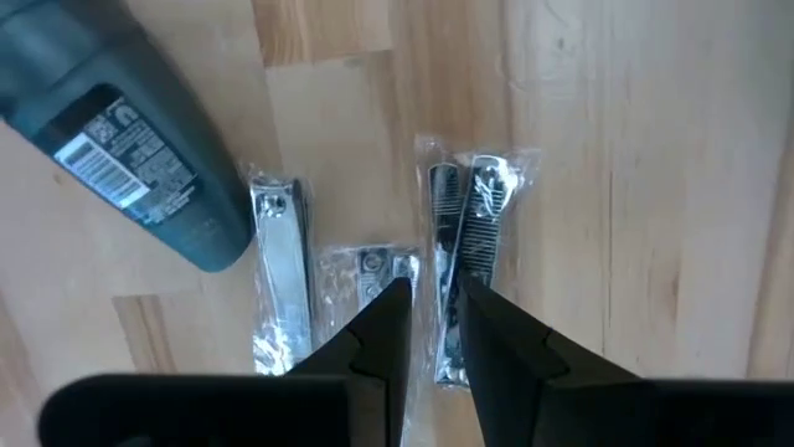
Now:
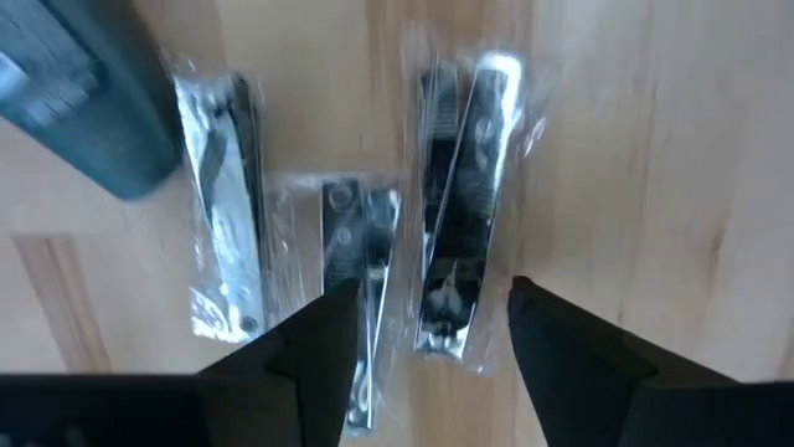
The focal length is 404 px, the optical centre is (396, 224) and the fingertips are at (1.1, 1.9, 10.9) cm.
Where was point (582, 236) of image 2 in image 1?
[564, 286]
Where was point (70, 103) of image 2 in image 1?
[176, 206]
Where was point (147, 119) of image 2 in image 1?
[227, 213]
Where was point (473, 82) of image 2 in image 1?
[470, 174]
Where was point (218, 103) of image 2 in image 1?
[280, 199]
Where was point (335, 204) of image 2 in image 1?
[368, 267]
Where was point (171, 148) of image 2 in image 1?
[245, 232]
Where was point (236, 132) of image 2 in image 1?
[292, 219]
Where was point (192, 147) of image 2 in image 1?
[260, 231]
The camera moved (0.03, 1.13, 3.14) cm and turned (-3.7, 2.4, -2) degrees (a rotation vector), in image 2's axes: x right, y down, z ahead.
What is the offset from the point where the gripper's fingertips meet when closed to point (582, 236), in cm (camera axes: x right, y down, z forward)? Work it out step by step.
Same point in image 1: (564, 286)
Lens distortion: small
Without the rotation = (564, 286) rotated by (3.7, -2.4, 2) degrees = (541, 264)
Parallax in x = 541 − 582 = -41 px
Pixels from centre = 541 − 396 = 145 px
Depth = (focal length × move right − pixels from centre × move ahead) ÷ parallax = (404 × 0.03 − 145 × 3.14) ÷ (-41) = (12.12 − 455.3) ÷ (-41) = -443.18 ÷ (-41) = 10.8 cm
Right of the camera = (x − centre x) × depth ÷ focal length = (582 − 396) × 10.8 ÷ 404 = 5.0 cm
Down from the camera = (y − centre y) × depth ÷ focal length = (236 − 224) × 10.8 ÷ 404 = 0.3 cm
Offset = (right, down, depth) − fingertips = (5.0, 0.3, 10.8) − (1.1, 1.9, 10.9) = (3.9, -1.6, -0.1) cm
Would the fingertips close on that exact spot? maybe
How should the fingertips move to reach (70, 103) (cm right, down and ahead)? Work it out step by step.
Same point in image 1: (176, 206)
Lens distortion: small
Without the rotation = (176, 206) rotated by (3.7, -2.4, 2) degrees = (153, 171)
Parallax in x = 153 − 70 = 83 px
Pixels from centre = 153 − 396 = -243 px
Depth = (focal length × move right − pixels from centre × move ahead) ÷ parallax = (404 × 0.03 − (-243) × 3.14) ÷ 83 = (12.12 − (-763.02)) ÷ 83 = 775.14 ÷ 83 = 9.3 cm
Right of the camera = (x − centre x) × depth ÷ focal length = (70 − 396) × 9.3 ÷ 404 = -7.5 cm
Down from the camera = (y − centre y) × depth ÷ focal length = (103 − 224) × 9.3 ÷ 404 = -2.8 cm
Offset = (right, down, depth) − fingertips = (-7.5, -2.8, 9.3) − (1.1, 1.9, 10.9) = (-8.6, -4.7, -1.6) cm
Would the fingertips close on that exact spot? no
